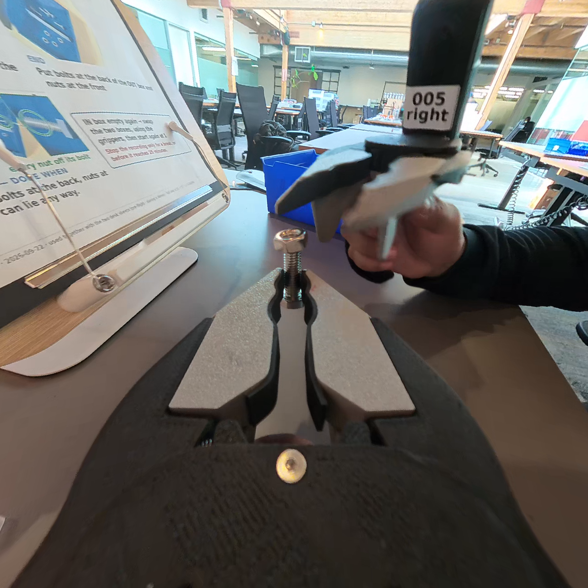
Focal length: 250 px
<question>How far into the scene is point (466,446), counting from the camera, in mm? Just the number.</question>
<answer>56</answer>
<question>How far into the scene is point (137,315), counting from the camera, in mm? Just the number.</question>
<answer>259</answer>
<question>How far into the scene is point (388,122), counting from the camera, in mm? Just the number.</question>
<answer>4703</answer>
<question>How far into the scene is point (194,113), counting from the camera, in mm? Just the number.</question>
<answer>2405</answer>
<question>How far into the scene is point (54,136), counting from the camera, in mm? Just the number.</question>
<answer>165</answer>
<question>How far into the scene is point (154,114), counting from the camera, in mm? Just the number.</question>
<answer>255</answer>
